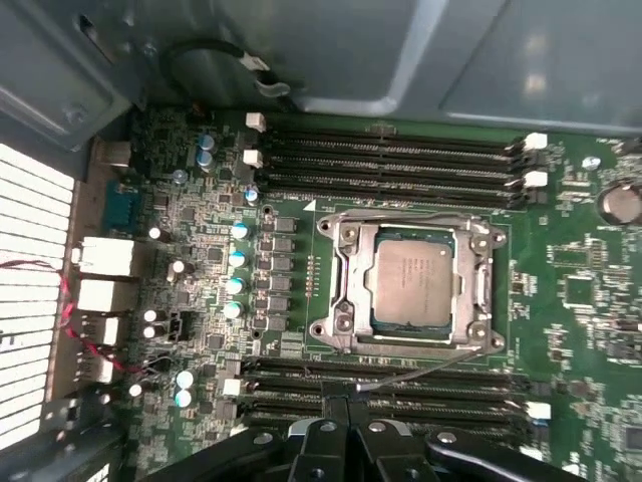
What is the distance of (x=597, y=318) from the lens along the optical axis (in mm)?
211

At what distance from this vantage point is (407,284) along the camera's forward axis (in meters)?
0.204

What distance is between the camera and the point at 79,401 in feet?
0.598

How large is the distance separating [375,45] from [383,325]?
0.435ft

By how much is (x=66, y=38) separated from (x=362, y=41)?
110mm

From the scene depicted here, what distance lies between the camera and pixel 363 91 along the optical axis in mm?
208

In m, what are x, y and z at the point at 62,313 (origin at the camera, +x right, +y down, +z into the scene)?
(-0.115, 0.030, 0.174)

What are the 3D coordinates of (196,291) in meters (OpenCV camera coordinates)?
(-0.066, 0.024, 0.211)

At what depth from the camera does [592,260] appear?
215 mm

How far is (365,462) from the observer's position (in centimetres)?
10.4

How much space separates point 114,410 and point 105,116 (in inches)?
5.70

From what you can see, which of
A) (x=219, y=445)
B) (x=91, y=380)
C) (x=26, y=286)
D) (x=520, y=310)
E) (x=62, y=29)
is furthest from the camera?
(x=520, y=310)

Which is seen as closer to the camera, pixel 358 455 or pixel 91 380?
pixel 358 455

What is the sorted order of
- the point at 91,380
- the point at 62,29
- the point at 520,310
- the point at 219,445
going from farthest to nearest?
the point at 520,310 → the point at 91,380 → the point at 62,29 → the point at 219,445

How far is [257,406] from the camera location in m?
0.199

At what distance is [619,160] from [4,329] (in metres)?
0.307

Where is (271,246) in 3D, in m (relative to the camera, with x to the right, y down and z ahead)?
(-0.026, 0.000, 0.213)

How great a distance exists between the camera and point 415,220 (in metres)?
0.215

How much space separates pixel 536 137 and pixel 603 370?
12.8cm

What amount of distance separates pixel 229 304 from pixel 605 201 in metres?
0.209

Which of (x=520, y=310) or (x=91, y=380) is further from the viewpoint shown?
(x=520, y=310)

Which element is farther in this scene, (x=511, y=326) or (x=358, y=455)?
(x=511, y=326)

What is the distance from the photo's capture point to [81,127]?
160 millimetres
